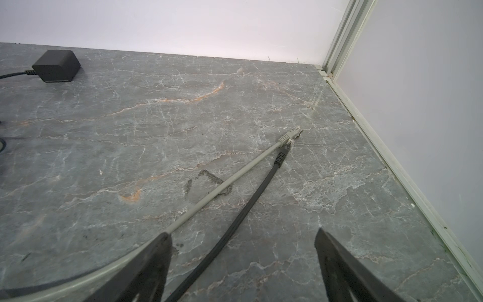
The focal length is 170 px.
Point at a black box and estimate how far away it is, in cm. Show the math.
Position in the image: (57, 65)
Edges: (55, 50), (56, 81)
Span in pixels = √((56 - 55)² + (81 - 50)²) = 31 px
Physical span ≈ 5.0 cm
Depth = focal length · physical span / span in pixels = 170 · 5.0 / 31 = 27.4 cm
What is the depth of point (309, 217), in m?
0.175
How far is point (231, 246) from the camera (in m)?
0.150
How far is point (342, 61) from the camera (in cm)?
40.9
